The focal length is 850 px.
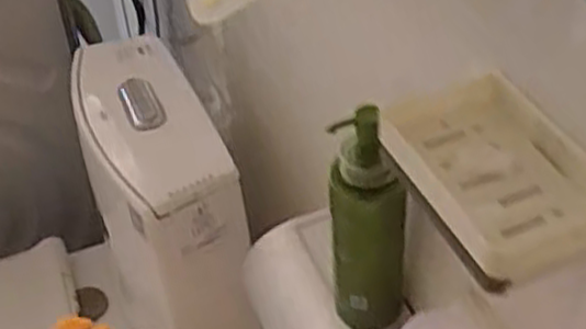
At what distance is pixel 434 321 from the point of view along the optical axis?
634 mm

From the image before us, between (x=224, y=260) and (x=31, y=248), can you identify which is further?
(x=31, y=248)

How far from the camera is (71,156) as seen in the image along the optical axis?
4.531 feet

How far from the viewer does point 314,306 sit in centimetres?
95.9

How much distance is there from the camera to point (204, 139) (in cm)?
124.1

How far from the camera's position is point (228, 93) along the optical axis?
2.039 m

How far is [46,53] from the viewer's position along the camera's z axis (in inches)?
49.99

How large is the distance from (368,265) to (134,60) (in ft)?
1.702

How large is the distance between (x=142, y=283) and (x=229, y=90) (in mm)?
700

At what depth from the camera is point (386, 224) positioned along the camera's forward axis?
72.0cm

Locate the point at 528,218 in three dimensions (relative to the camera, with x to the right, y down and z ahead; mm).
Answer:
(128, 30, 463)

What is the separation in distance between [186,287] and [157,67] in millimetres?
315

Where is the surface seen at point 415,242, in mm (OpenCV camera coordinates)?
(106, 68, 739)

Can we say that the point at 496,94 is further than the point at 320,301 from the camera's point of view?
No

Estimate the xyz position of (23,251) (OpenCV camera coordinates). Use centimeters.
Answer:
(-44.4, 14.4, 139.5)

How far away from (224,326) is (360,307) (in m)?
0.317

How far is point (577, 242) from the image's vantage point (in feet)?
1.476

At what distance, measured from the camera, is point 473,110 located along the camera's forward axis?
0.531 metres

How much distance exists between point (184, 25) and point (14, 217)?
0.608 metres

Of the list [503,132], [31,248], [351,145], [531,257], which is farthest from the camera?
[31,248]

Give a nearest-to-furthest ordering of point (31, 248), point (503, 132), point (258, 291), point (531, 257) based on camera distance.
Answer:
point (531, 257), point (503, 132), point (258, 291), point (31, 248)

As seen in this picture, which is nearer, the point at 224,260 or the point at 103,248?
the point at 224,260

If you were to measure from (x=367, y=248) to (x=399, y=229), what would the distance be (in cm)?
3.5
